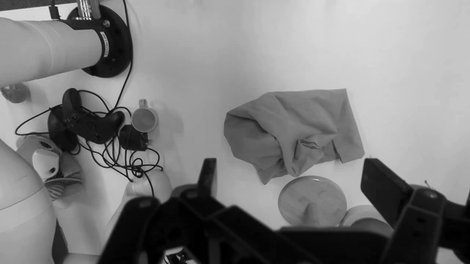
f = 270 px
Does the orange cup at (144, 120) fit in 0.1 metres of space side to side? yes
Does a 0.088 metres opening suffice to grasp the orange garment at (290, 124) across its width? no
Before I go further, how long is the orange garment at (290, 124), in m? 0.265 metres
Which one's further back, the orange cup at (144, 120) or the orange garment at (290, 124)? the orange cup
